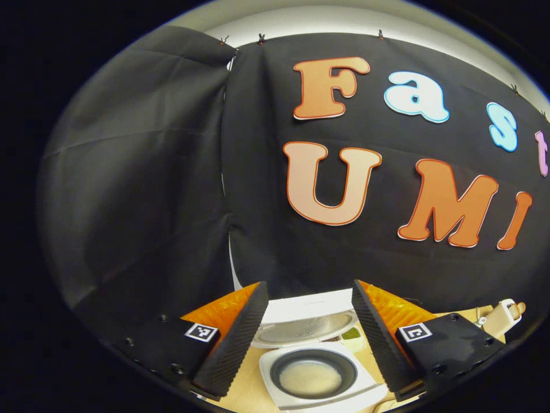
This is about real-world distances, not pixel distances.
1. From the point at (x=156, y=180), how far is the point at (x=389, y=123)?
approx 773 millimetres
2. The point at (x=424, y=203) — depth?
It's 418 millimetres away.
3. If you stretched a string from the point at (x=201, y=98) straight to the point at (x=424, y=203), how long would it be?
Estimated: 941 millimetres.
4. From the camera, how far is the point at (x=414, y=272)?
Around 461 millimetres.
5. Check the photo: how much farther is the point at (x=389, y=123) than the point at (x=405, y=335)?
My estimate is 397 millimetres.
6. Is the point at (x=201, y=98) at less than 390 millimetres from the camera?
no
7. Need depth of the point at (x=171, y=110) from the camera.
The camera is 490 millimetres from the point at (x=171, y=110).
